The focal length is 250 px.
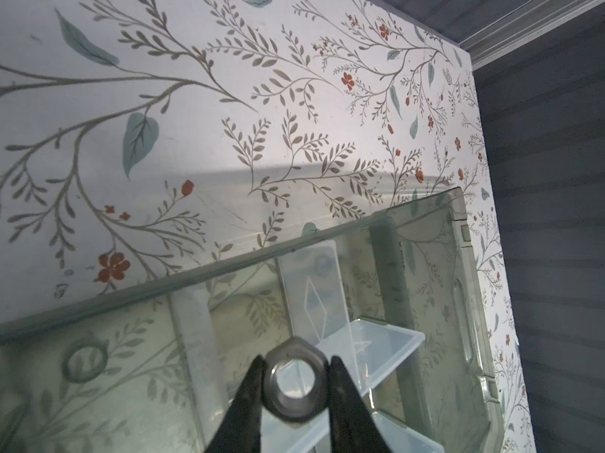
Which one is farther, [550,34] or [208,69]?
[550,34]

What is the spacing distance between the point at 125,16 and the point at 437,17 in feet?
1.332

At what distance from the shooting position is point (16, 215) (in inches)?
3.95

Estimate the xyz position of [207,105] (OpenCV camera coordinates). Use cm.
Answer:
(-5.7, -6.8, 15.2)

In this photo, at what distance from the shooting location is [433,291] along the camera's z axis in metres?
0.284

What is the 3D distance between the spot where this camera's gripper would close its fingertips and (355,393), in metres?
0.027

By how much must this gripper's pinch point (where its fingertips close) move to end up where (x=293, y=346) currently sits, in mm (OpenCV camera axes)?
(0, -9, 2)

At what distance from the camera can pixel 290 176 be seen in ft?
0.602

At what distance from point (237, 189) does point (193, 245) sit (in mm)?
42

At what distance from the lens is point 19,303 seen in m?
0.099

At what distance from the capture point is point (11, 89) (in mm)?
103

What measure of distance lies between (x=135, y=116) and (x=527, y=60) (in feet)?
1.783

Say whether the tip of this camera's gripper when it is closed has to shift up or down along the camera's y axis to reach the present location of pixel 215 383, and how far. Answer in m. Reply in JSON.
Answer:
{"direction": "down", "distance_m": 0.030}

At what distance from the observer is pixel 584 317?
393 mm

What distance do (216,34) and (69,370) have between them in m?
0.184

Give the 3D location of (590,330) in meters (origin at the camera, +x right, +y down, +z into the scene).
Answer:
(0.429, 0.145, 0.389)

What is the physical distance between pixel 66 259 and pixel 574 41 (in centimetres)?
59.8

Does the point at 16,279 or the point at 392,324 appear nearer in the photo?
the point at 16,279

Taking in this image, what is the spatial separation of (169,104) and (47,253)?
0.290ft

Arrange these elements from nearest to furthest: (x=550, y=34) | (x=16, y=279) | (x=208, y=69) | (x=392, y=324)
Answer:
(x=16, y=279) < (x=208, y=69) < (x=392, y=324) < (x=550, y=34)

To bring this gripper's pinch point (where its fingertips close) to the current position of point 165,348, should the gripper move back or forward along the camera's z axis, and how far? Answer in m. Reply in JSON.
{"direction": "forward", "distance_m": 0.033}

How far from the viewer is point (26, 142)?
0.104m

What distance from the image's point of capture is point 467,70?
40.0 centimetres

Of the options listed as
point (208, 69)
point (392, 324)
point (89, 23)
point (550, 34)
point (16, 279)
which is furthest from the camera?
point (550, 34)

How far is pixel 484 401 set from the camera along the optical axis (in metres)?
0.331

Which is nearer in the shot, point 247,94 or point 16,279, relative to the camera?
point 16,279

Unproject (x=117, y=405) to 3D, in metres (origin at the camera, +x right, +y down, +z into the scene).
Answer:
(-0.085, 0.076, 0.114)
